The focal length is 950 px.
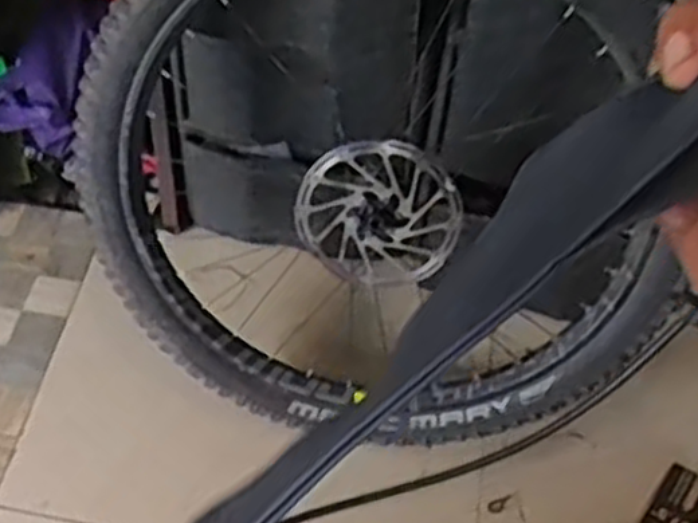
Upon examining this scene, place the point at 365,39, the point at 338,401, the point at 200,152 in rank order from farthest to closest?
1. the point at 200,152
2. the point at 338,401
3. the point at 365,39

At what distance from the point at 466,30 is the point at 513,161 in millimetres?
161

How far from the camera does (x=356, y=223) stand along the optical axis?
1025 mm

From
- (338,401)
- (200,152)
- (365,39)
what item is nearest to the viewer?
(365,39)

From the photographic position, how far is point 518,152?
1114 millimetres

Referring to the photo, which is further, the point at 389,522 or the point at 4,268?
the point at 4,268

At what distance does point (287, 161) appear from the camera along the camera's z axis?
128.6cm

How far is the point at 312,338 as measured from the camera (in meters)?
1.339

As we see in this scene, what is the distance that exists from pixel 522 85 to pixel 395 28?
0.166m

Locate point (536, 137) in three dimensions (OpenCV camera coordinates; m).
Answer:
(0.205, -0.137, 1.079)

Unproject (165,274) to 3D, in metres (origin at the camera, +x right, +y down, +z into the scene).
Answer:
(-0.220, 0.015, 1.129)

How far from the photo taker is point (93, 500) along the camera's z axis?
1.155 m

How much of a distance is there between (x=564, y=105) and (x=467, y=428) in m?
0.402

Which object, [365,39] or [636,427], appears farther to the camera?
[636,427]

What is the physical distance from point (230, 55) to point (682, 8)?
0.884 m

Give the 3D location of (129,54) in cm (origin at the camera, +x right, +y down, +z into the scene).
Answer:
(-22.7, -21.4, 97.6)

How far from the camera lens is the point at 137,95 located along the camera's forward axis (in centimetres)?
101.4

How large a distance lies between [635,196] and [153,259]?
34.83 inches

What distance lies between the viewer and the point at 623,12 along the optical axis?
0.911 meters

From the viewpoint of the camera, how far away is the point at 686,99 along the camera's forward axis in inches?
11.90

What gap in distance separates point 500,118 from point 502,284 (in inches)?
35.01

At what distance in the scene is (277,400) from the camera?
1193 mm

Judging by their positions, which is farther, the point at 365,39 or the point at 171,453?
the point at 171,453
